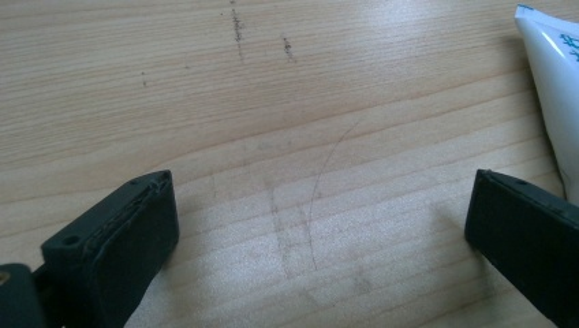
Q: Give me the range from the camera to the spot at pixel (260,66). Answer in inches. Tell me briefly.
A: 5.1 inches.
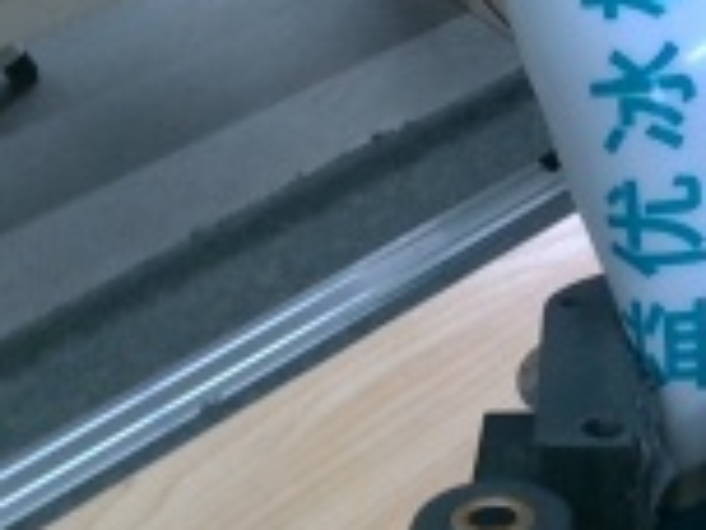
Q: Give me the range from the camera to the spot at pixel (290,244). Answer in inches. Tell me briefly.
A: 56.9 inches.
